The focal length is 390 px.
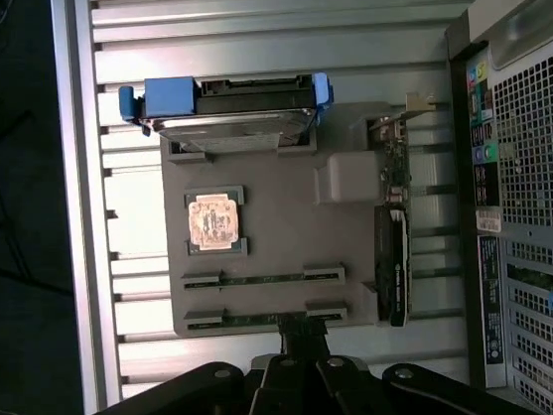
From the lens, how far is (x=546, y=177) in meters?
0.265

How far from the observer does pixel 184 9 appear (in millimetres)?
367

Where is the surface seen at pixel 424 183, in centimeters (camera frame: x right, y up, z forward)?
(14.1, 2.3, 37.3)

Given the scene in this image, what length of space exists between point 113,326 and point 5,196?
106.6 cm

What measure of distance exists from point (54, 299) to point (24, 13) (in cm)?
89.1

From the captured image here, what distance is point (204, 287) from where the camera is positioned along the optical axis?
33.8 cm

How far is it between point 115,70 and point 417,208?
316 mm

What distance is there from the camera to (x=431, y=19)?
37.0 centimetres

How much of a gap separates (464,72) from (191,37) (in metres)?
0.255

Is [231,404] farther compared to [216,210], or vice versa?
[216,210]

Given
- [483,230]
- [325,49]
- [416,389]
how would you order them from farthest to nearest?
[325,49] > [483,230] > [416,389]

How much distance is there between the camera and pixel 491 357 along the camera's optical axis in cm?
35.9

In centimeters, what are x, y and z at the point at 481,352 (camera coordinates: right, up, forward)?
(19.0, -13.5, 36.1)

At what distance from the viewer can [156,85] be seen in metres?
0.210

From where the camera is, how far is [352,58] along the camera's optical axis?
36.9 cm

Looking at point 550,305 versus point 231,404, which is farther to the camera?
point 550,305

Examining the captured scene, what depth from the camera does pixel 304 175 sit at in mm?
363

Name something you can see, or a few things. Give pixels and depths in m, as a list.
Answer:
- square silver processor chip (211, 221): 0.349 m
- dark card (393, 247): 0.293 m
